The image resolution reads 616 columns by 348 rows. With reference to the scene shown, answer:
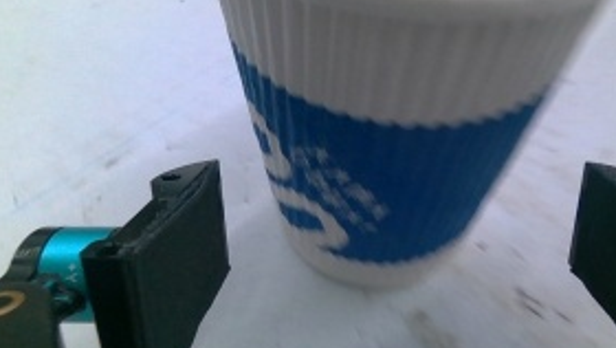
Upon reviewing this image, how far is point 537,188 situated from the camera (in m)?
0.16

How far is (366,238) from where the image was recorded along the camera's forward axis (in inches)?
4.26

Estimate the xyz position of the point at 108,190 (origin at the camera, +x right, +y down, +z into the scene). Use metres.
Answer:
(-0.063, 0.005, 0.160)

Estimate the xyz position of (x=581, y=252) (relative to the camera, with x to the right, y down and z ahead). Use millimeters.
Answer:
(58, 17, 96)

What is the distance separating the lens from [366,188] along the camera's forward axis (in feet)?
0.30

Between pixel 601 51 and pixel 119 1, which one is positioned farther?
pixel 119 1

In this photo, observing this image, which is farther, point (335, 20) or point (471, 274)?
point (471, 274)

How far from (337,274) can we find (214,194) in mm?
47

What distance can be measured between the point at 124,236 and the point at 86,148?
0.11 m

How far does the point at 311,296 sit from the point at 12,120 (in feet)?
0.43

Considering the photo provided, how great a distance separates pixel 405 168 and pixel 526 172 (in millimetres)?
96

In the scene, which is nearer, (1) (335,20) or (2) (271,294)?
(1) (335,20)

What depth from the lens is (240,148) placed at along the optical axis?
0.17 meters

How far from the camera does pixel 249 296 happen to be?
13.3 centimetres

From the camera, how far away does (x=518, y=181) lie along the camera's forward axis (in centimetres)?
15.9

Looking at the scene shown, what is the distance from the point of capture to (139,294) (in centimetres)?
7.0

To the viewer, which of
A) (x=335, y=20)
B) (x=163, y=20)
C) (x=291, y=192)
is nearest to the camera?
(x=335, y=20)

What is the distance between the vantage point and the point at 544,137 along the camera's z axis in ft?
0.57

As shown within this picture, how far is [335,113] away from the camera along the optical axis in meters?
0.08

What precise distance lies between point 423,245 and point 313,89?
0.06 meters

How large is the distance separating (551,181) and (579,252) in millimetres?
68

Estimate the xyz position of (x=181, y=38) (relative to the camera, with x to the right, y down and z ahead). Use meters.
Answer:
(-0.055, -0.060, 0.220)

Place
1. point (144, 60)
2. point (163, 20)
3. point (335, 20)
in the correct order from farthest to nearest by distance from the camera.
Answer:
point (163, 20) → point (144, 60) → point (335, 20)
